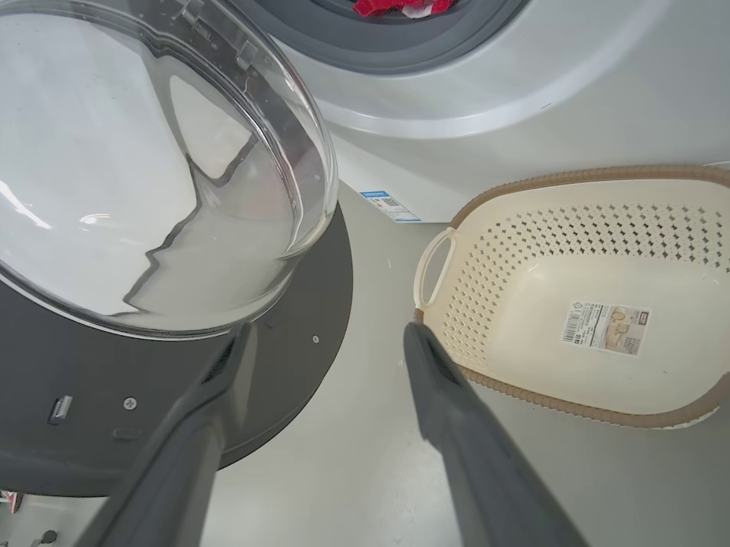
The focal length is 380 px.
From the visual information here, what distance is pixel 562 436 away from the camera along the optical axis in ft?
1.417

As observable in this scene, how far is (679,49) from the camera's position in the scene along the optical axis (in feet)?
0.817

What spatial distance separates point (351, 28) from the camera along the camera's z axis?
1.322 ft

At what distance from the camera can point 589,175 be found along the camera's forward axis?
391 millimetres

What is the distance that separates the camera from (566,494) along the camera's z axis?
1.333ft

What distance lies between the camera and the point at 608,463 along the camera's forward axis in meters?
0.397

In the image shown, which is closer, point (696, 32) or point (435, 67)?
point (696, 32)

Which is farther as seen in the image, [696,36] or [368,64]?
[368,64]

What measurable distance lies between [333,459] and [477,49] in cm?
59.4

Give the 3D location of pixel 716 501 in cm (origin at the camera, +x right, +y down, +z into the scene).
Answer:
(29.7, 19.3, 33.6)

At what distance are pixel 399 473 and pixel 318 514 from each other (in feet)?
0.529

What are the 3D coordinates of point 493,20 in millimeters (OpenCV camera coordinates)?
(97, -192, 292)

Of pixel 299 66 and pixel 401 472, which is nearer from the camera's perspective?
pixel 299 66

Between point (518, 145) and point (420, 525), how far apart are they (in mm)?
463

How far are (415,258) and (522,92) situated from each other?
0.373 metres

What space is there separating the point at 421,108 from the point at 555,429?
38.5 centimetres

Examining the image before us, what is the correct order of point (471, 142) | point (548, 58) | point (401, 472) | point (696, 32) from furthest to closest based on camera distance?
1. point (401, 472)
2. point (471, 142)
3. point (548, 58)
4. point (696, 32)

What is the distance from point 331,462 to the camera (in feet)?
2.007

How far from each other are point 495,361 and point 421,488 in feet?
0.630

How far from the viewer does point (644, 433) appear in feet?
1.274

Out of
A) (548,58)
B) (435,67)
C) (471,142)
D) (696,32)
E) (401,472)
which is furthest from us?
(401,472)

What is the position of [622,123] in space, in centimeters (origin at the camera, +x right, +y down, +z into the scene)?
(20.6, -12.1, 32.2)

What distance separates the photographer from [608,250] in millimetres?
463
